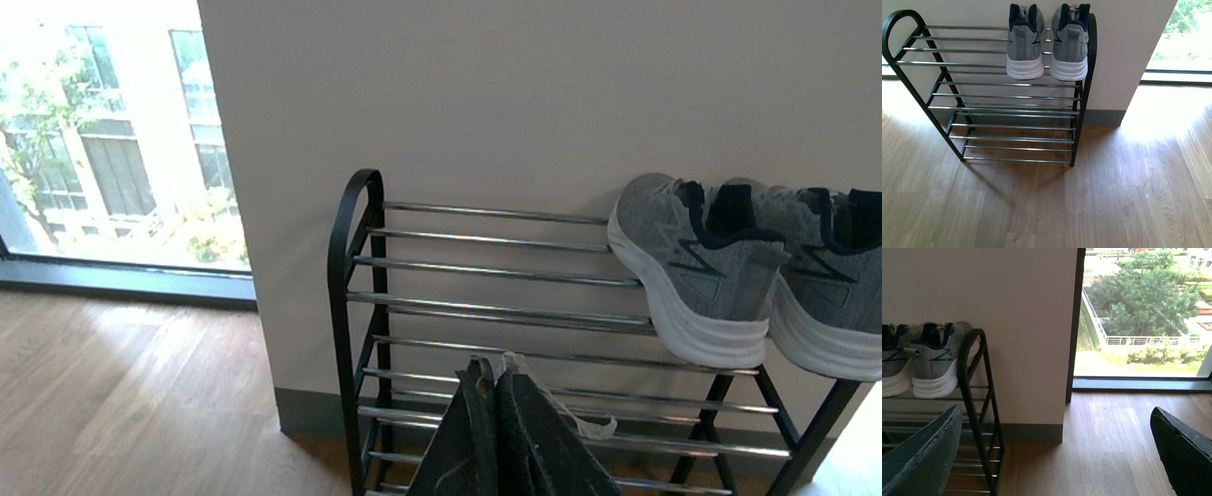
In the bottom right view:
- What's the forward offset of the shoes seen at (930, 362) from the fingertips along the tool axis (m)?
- Approximately 0.289 m.
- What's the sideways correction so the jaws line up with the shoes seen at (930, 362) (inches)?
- Something like 8.3 in left.
